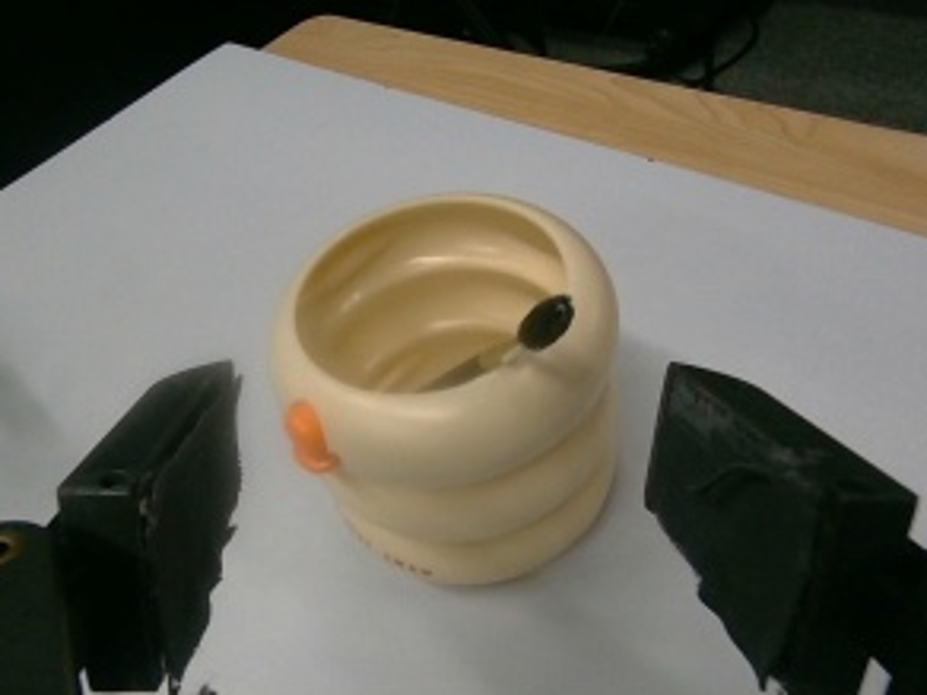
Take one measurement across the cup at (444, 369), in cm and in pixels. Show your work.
Actual span: about 12.4 cm
Opposite edges: (444, 198), (444, 582)
Apparent span = 582 - 198 = 384 px
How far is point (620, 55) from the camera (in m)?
1.536
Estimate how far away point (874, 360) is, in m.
0.256
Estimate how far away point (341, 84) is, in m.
0.490
